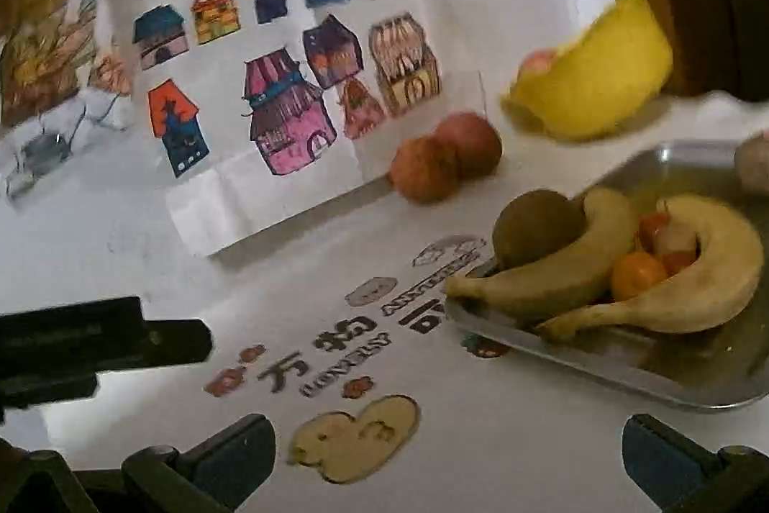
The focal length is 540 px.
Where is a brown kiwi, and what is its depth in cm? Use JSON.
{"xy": [537, 226], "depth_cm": 31.5}
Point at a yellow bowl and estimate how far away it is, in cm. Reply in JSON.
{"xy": [594, 78], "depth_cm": 48.0}
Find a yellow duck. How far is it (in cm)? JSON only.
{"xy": [357, 438], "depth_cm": 26.5}
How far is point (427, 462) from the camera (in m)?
0.240
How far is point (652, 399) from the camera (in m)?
0.232
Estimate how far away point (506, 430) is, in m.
0.243
